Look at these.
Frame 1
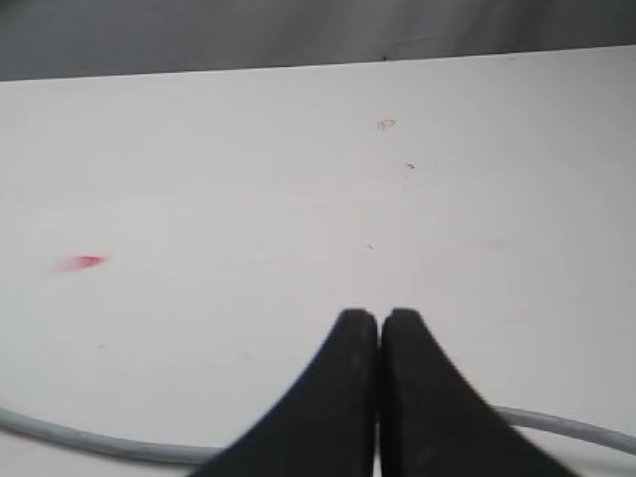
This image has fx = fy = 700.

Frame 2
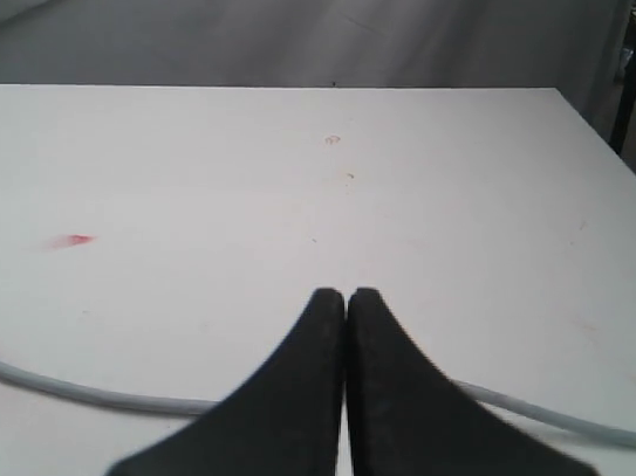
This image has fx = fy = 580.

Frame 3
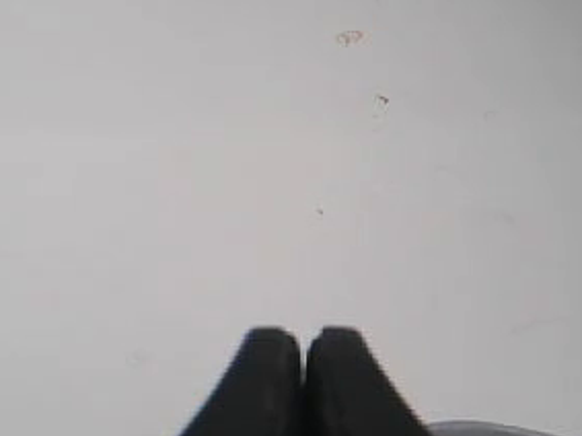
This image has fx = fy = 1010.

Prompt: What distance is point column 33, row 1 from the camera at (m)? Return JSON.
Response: {"result_m": 0.592}

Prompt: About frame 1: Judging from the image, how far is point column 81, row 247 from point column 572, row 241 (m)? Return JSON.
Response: {"result_m": 0.304}

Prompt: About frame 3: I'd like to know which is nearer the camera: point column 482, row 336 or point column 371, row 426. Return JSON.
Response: {"result": "point column 371, row 426"}

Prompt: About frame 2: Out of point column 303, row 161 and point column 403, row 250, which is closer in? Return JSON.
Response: {"result": "point column 403, row 250"}

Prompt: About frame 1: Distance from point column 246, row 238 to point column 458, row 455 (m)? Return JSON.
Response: {"result_m": 0.383}

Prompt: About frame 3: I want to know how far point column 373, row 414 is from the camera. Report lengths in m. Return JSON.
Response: {"result_m": 0.095}

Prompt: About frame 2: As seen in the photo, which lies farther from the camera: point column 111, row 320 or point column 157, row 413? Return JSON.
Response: {"result": "point column 111, row 320"}

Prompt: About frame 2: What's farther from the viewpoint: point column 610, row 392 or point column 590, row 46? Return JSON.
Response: {"result": "point column 590, row 46"}

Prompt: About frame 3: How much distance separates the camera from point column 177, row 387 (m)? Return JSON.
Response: {"result_m": 0.355}

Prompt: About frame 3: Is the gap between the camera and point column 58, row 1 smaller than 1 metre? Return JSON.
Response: {"result": true}

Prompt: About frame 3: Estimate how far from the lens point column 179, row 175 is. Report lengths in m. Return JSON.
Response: {"result_m": 0.455}

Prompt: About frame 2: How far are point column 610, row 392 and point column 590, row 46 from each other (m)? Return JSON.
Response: {"result_m": 0.776}

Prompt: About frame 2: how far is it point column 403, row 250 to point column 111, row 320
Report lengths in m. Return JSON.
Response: {"result_m": 0.205}

